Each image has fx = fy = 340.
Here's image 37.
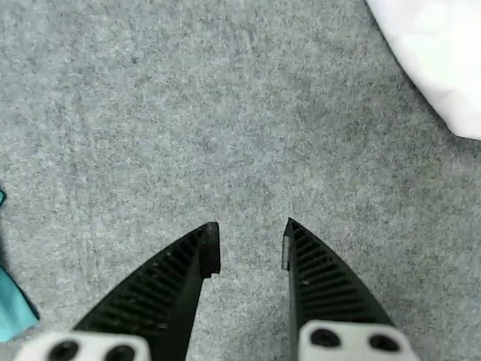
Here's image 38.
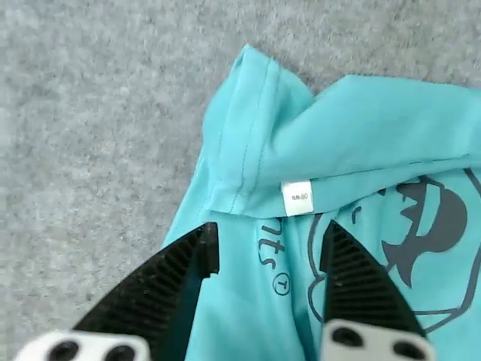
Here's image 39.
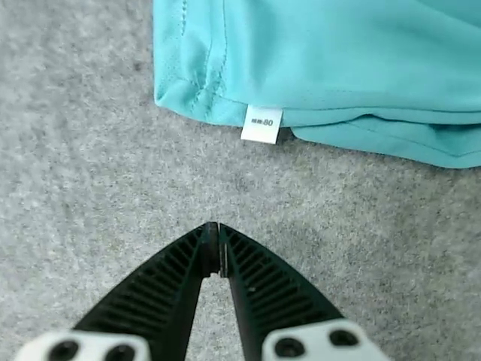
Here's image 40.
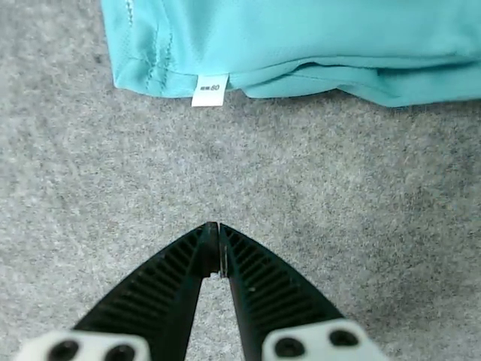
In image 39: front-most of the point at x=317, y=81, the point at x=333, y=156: The point at x=317, y=81.
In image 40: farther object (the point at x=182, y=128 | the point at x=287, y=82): The point at x=182, y=128.
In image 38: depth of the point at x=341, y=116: 16.0 centimeters.
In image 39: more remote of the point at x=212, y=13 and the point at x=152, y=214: The point at x=152, y=214.
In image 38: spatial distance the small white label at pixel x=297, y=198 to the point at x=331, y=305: 8.0 centimeters.
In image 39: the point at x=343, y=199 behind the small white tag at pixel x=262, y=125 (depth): 3.4 centimeters.
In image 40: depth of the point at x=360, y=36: 14.8 centimeters.
